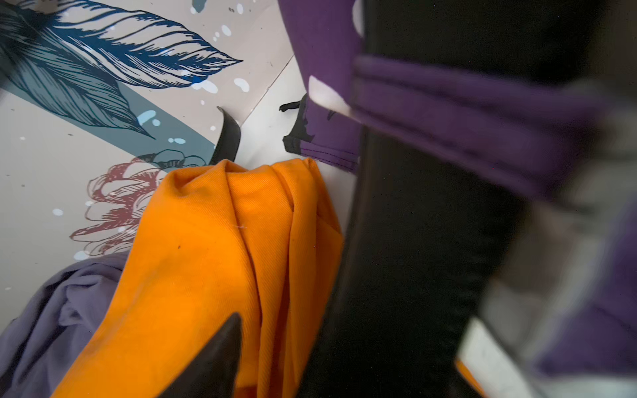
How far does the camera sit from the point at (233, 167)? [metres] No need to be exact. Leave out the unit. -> 0.24
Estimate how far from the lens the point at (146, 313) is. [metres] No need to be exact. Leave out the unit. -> 0.17
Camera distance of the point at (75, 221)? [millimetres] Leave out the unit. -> 360
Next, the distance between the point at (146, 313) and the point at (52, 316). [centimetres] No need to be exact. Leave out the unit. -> 19
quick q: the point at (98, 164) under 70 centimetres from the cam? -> yes
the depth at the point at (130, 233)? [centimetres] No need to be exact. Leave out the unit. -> 41
